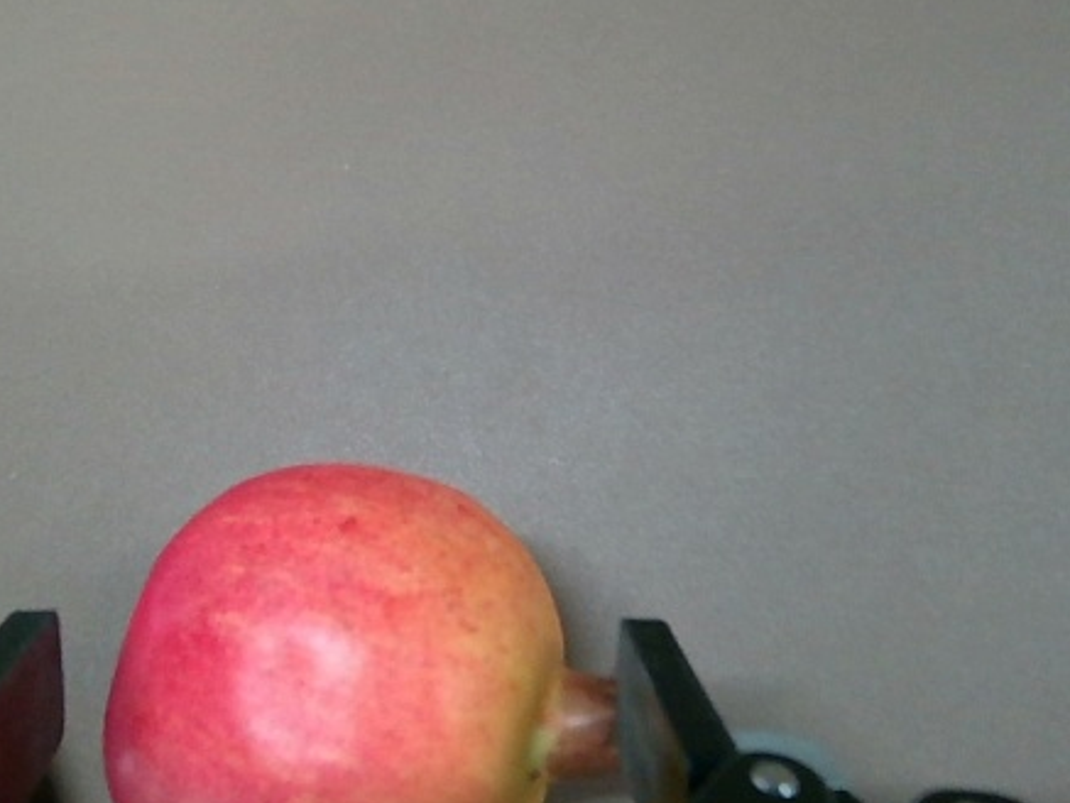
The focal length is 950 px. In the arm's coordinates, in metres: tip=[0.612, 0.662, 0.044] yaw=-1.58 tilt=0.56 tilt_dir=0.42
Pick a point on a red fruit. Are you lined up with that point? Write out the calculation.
Red fruit: at (341, 698)
Spot straight below the gripper: (347, 637)
Offset right in the image ≈ 0.005 m
Offset up in the image ≈ -0.009 m
Image right, in the arm's axes = (cos(yaw), sin(yaw)) = (cos(-1.58), sin(-1.58)) = (-0.009, -1.000)
Image up, in the arm's axes = (-sin(yaw), cos(yaw)) = (1.000, -0.009)
Move = offset right × image right + offset up × image up = 0.005 × (-0.009, -1.000) + (-0.009) × (1.000, -0.009) = (-0.009, -0.005) m
Target = tip + move = (0.612, 0.662) + (-0.009, -0.005) = (0.603, 0.657) m
Distance to move = √((-0.009)² + (-0.005)²) = 0.010 m
Lined up (within 0.02 m)? 0.010 < 0.02, so yes
